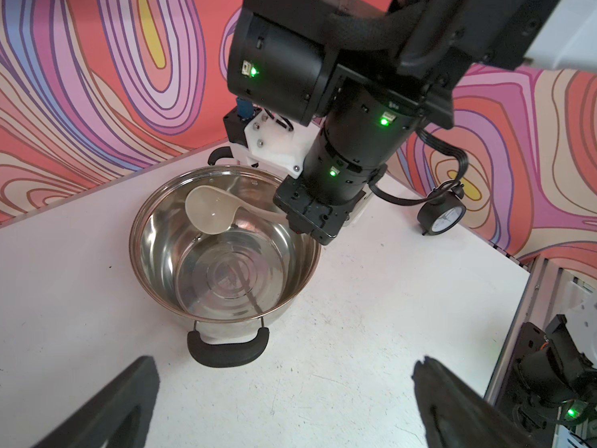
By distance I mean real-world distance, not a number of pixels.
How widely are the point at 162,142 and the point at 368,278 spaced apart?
534mm

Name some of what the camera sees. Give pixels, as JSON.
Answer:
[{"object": "spoon", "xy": [208, 211]}, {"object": "thin clear liquid", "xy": [229, 276]}]

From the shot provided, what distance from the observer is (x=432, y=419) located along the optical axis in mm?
87

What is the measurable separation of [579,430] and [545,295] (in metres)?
0.226

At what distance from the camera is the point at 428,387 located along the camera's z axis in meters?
0.089

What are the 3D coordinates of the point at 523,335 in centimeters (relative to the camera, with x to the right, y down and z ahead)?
(38.4, 17.9, 48.0)

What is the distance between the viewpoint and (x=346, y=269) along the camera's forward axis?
513mm

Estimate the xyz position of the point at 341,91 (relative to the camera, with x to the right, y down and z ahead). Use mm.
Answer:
(27, -79, 171)

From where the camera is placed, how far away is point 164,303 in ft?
0.993

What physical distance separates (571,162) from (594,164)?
31 millimetres

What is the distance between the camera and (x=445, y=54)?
13.8 cm

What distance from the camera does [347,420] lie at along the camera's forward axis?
363mm

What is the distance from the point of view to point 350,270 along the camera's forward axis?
0.513 metres

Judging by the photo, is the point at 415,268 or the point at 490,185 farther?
the point at 490,185

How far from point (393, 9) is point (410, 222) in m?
0.529

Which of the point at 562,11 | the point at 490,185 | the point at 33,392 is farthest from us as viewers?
the point at 490,185

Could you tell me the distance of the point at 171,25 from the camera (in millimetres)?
498

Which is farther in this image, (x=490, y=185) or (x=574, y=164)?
(x=490, y=185)
